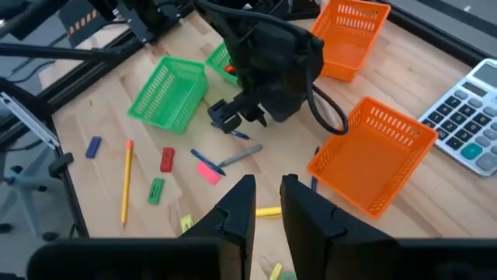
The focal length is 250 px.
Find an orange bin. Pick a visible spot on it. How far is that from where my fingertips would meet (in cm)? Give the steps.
Where the fingertips would meet: at (271, 185), depth ≈ 10.9 cm
Orange bin: at (365, 162), depth ≈ 40.0 cm
Forward = object depth − fingertip depth = 40.0 − 10.9 = 29.1 cm
Right of the fingertips ≈ 17.9 cm
Down from the fingertips ≈ 1.4 cm
Distance = √(forward² + right² + down²) = √(29.1² + 17.9² + 1.4²) = 34.2 cm
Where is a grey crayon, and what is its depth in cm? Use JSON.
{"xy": [252, 150], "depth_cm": 45.9}
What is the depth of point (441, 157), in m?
0.38
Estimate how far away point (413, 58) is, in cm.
45.6
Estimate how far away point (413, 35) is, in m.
0.48
